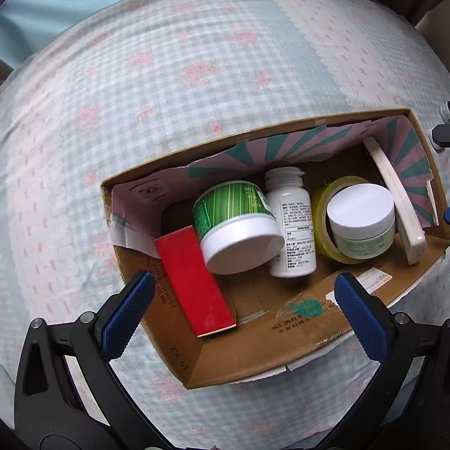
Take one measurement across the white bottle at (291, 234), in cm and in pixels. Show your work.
Physical size ≈ 10.3 cm
Edge pixels: (288, 167), (293, 277)
Size in the image = sqrt((293 - 288)^2 + (277 - 167)^2) = 110 px
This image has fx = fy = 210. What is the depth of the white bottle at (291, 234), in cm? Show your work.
Distance = focal length * physical size / size in the image = 210 * 10.3 / 110 = 19.7 cm
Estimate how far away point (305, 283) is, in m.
0.222
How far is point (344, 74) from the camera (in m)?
0.266
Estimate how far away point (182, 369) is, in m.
0.133
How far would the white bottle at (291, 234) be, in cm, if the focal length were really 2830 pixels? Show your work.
Distance = focal length * physical size / size in the image = 2830 * 10.3 / 110 = 265.0 cm
